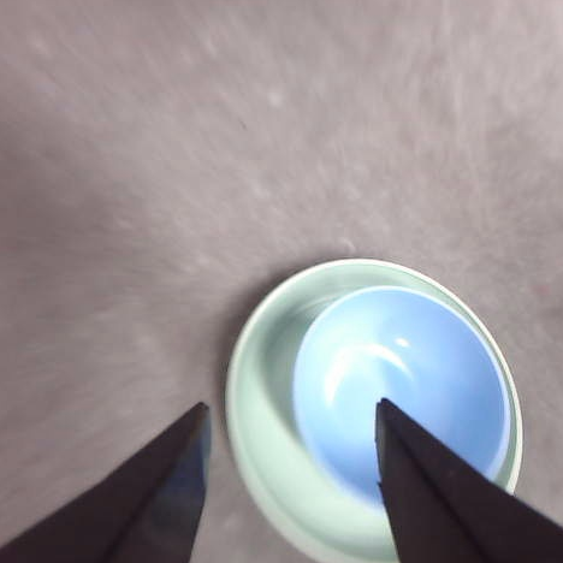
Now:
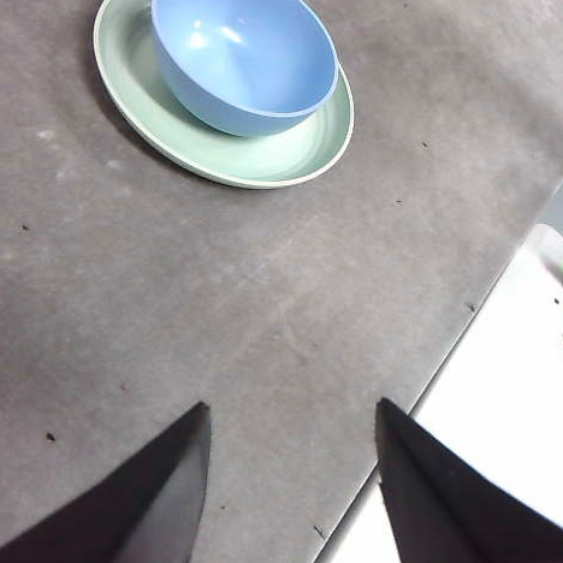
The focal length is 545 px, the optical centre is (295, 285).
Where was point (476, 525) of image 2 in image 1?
on the gripper
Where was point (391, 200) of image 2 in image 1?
hidden
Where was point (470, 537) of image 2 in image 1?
on the gripper
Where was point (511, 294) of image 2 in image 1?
out of view
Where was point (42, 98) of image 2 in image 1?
hidden
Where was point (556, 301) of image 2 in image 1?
out of view
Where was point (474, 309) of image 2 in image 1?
out of view
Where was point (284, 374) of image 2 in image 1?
out of view
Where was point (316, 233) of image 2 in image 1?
out of view
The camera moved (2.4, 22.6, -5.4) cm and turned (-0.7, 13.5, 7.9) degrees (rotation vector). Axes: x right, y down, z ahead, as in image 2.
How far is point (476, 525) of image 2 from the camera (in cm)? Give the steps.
Same point in image 1: it moves with the camera, so can't triangulate
Estimated depth ≈ 7.3 cm
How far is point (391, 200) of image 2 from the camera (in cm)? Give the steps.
Same point in image 1: hidden, so can't triangulate
Estimated depth ≈ 45.9 cm
